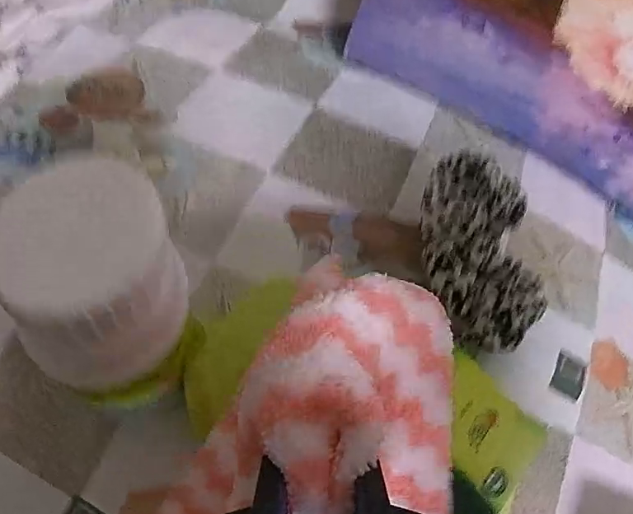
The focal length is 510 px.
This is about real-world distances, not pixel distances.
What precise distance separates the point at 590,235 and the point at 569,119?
7.8cm

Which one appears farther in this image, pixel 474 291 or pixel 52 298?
pixel 474 291

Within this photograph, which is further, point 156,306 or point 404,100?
point 404,100

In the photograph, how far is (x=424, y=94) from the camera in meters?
0.325

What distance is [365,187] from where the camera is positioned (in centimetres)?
27.5

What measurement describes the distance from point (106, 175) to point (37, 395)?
11.9 centimetres

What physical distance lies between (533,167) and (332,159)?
13.8cm

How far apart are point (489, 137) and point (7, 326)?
30.3 cm

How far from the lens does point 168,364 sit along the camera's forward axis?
0.157 meters

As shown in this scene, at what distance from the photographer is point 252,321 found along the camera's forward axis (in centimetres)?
22.2

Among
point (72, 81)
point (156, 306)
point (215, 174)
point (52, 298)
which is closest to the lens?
point (52, 298)

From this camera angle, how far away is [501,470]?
18.3cm

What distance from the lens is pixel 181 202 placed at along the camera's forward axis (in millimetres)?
249

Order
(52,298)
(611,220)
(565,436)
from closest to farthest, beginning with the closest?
(52,298) < (565,436) < (611,220)

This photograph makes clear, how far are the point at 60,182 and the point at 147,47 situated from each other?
22.5 centimetres

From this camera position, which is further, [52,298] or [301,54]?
[301,54]

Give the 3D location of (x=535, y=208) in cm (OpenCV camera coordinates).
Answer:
(13.5, -3.3, 29.3)

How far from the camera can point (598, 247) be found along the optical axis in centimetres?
28.9

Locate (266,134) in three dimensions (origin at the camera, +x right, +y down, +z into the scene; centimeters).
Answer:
(-2.8, -7.0, 28.2)

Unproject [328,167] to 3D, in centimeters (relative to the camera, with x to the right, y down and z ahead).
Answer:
(0.7, -5.0, 27.7)

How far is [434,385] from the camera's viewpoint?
13.5 cm

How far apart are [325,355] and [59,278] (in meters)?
0.066

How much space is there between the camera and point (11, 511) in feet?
0.526
